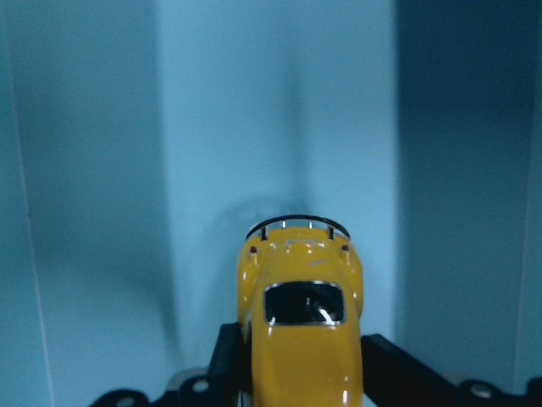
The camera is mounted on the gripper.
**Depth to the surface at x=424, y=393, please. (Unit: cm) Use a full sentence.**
The camera sees the surface at x=424, y=393 at a depth of 10.4cm.

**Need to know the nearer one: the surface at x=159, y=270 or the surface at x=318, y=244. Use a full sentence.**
Measured from the camera, the closer of the surface at x=159, y=270 and the surface at x=318, y=244 is the surface at x=318, y=244.

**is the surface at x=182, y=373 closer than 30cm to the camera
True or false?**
true

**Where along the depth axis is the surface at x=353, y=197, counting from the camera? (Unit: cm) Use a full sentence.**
The estimated depth of the surface at x=353, y=197 from the camera is 17.2cm.

